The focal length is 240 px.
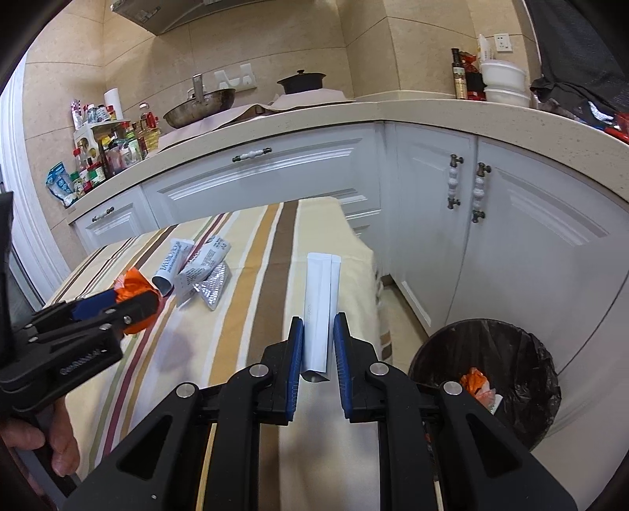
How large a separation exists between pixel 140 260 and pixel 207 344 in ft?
1.00

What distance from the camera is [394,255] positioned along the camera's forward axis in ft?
2.97

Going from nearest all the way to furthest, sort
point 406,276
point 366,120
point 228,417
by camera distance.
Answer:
point 228,417 → point 366,120 → point 406,276

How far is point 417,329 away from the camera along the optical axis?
0.83 meters

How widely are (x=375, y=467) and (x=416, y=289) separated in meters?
0.74

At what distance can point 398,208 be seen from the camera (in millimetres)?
752

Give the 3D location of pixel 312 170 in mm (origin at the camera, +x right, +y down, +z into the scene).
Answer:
(-18, -285, 697)

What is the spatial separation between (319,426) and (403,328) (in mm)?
807

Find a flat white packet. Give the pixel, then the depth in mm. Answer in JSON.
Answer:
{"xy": [320, 303], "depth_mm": 134}

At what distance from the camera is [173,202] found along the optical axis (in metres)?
0.66

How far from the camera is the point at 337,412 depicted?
0.13 meters

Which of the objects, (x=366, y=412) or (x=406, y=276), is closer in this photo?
(x=366, y=412)

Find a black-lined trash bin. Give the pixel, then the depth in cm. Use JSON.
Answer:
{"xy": [491, 377], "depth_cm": 31.5}

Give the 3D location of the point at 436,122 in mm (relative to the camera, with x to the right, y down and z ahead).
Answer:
(243, -291, 389)

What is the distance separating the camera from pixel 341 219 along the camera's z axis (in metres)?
0.35

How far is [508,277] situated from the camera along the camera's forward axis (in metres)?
0.34

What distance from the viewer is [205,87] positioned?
816 mm

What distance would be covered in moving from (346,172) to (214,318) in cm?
63.9

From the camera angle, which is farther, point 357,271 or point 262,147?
point 262,147
